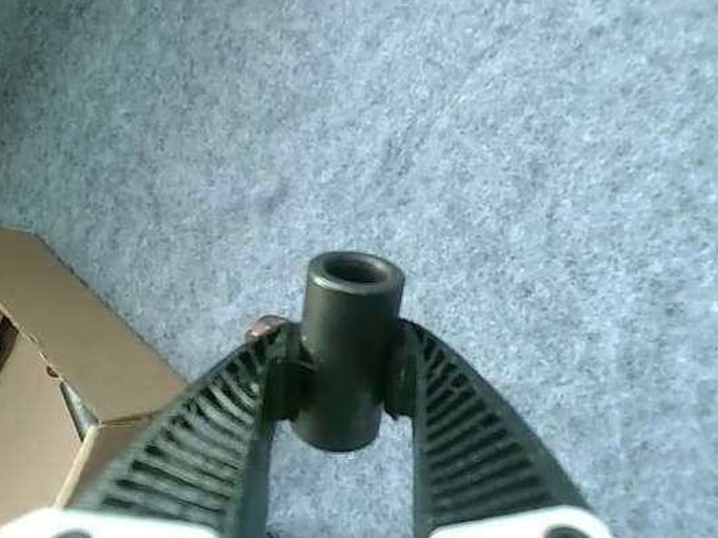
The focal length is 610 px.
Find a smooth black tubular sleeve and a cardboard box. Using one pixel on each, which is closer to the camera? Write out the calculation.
Smooth black tubular sleeve: pixel (350, 328), depth: about 11.2 cm
Cardboard box: pixel (44, 385), depth: about 29.4 cm
Compare the depths: 11.2 < 29.4
Answer: smooth black tubular sleeve
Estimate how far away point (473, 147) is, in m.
0.204
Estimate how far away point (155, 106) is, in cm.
28.2
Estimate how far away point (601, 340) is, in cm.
17.8
